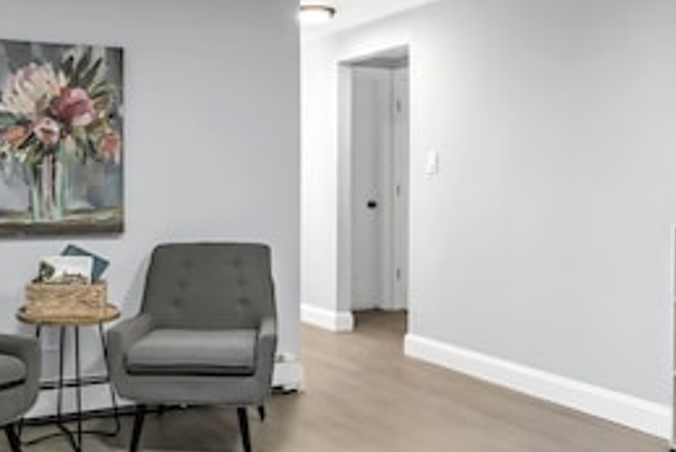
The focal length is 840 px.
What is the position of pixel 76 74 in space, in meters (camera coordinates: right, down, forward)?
(-1.28, -0.74, 3.98)

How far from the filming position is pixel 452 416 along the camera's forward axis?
4327mm

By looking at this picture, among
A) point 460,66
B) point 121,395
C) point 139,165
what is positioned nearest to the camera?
point 121,395

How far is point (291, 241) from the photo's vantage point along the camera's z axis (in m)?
4.71

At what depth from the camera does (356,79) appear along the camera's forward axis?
7.24m

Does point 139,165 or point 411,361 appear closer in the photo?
point 139,165

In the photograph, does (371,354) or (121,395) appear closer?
(121,395)

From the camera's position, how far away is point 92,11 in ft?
13.3

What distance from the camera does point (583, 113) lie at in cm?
442

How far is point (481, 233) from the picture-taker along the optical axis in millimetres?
5080

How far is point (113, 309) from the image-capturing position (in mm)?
3693

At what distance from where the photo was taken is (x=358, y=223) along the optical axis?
7353mm

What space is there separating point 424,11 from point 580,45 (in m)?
1.34

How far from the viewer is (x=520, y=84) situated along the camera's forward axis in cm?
477

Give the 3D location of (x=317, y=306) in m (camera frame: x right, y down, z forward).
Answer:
(-0.19, 0.64, 6.76)

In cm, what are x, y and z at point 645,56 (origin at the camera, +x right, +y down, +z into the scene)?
(144, -81, 409)

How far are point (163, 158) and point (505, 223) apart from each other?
6.51 ft

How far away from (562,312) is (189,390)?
2.09m

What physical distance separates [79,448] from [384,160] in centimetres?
440

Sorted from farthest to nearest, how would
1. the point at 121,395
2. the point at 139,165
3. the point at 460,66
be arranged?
the point at 460,66 → the point at 139,165 → the point at 121,395

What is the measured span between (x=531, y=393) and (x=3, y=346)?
2.82 m

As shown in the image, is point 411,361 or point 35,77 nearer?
point 35,77

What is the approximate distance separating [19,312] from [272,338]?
3.78 feet
